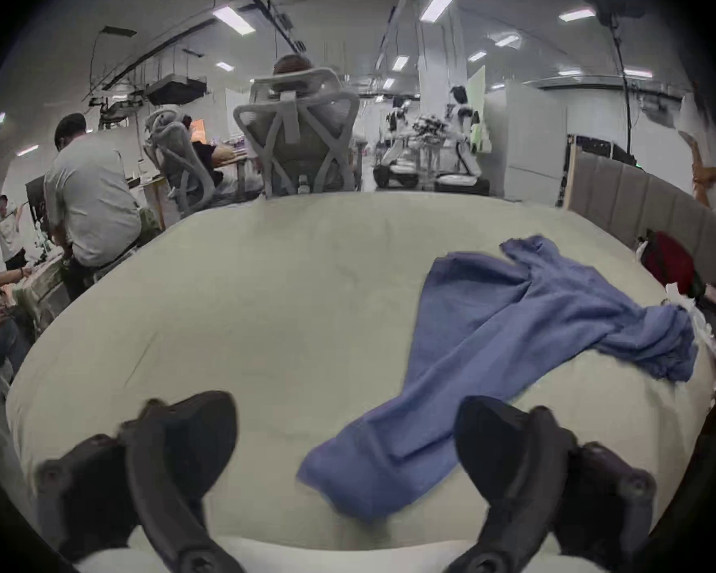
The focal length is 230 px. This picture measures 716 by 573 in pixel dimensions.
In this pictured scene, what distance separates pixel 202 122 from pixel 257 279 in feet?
23.940

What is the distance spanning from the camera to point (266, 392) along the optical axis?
0.187 m

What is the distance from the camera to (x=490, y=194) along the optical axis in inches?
114.22

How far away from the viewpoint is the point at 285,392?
18.7 cm

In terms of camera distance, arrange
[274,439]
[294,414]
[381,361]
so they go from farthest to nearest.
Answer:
[381,361] → [294,414] → [274,439]

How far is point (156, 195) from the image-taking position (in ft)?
4.943

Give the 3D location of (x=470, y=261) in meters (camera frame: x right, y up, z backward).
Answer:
(0.166, 0.037, -0.317)

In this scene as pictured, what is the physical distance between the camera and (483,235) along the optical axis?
0.494 meters

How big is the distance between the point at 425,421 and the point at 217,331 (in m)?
0.253

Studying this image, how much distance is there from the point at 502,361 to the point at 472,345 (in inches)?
1.25

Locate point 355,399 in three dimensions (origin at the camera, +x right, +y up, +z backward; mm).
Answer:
(-1, -96, -183)

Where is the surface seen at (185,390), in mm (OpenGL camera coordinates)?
(-175, -106, -177)

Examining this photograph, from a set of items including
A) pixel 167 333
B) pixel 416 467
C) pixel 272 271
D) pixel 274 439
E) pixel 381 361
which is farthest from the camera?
pixel 272 271

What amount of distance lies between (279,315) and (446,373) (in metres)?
0.205

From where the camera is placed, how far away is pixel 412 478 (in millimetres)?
114

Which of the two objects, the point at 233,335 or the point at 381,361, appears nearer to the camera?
the point at 381,361

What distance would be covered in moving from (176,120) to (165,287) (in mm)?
1168

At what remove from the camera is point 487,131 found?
259.5 centimetres

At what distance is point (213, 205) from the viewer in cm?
122.5

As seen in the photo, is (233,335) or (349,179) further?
(349,179)

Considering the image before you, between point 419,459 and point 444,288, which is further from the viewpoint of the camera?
point 444,288

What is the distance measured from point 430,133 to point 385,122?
82.8cm

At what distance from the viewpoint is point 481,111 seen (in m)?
2.466
